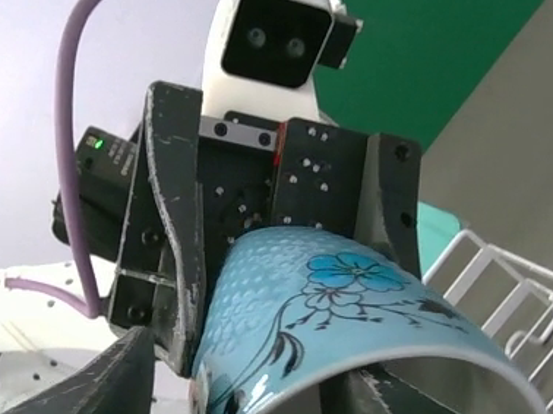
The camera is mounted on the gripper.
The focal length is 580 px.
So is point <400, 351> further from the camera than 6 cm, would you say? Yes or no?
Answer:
Yes.
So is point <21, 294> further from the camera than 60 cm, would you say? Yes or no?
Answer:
No.
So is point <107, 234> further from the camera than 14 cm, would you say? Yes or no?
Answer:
Yes.
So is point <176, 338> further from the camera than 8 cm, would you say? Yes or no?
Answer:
Yes.
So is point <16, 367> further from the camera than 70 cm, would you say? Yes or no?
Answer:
No.
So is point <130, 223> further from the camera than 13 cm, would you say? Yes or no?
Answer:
Yes.
